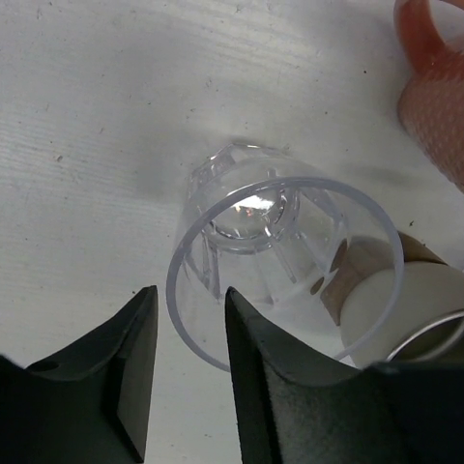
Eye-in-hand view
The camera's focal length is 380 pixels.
The pink mug lies to the gripper's right.
The fingertips would come level with the pink mug after a forward move of 53 mm.
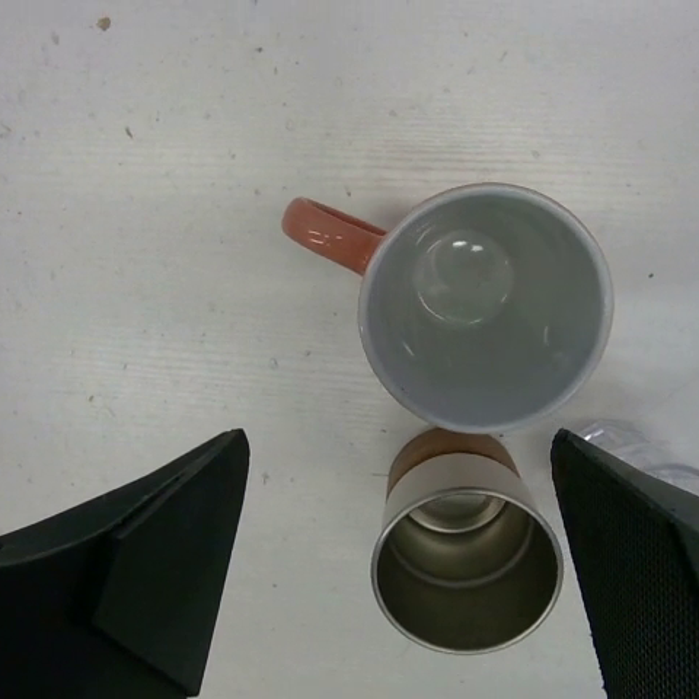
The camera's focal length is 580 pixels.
The metal cup lies to the gripper's right.
The fingertips would come level with the metal cup after a forward move of 24 mm.
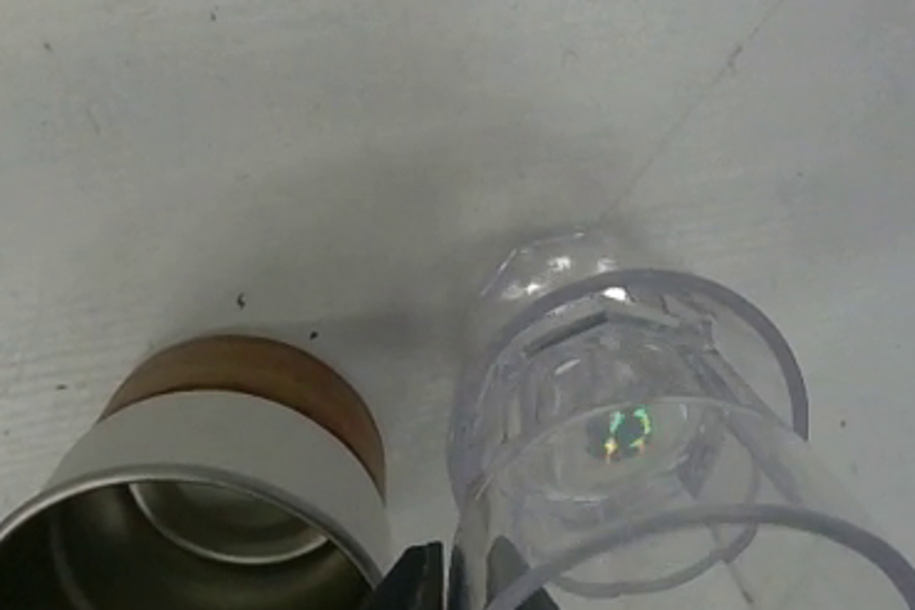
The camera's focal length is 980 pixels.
The metal cup lies to the gripper's left.
The fingertips would come level with the metal cup after a forward move of 56 mm.
